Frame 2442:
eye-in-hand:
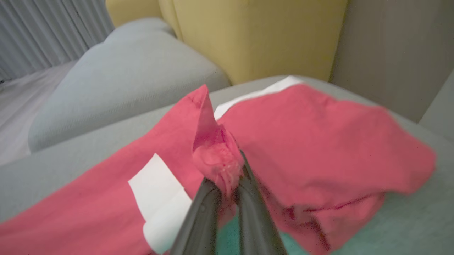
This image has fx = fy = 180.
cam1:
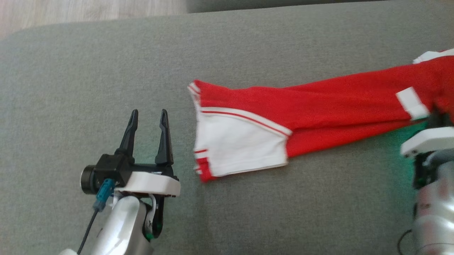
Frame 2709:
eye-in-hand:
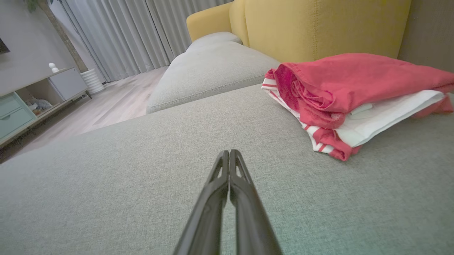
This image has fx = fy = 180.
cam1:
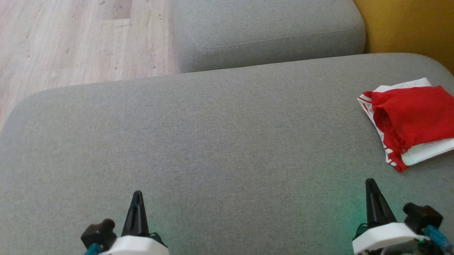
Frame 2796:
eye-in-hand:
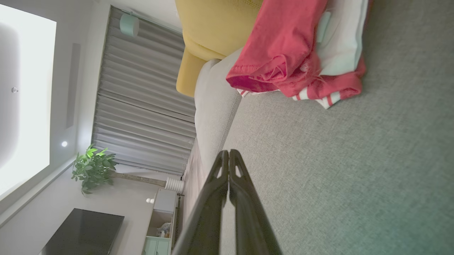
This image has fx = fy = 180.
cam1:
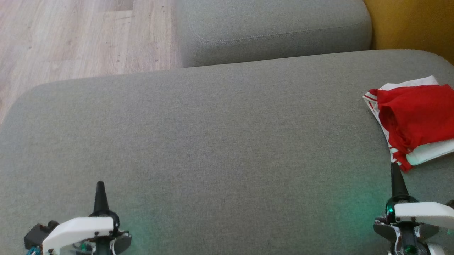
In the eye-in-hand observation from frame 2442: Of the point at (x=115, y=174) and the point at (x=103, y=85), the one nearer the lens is the point at (x=115, y=174).
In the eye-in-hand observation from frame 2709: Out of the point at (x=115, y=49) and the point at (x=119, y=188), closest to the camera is the point at (x=119, y=188).
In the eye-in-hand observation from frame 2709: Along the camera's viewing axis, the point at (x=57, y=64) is 98.8 in out.
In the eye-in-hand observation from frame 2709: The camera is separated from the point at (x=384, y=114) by 7.2 in.
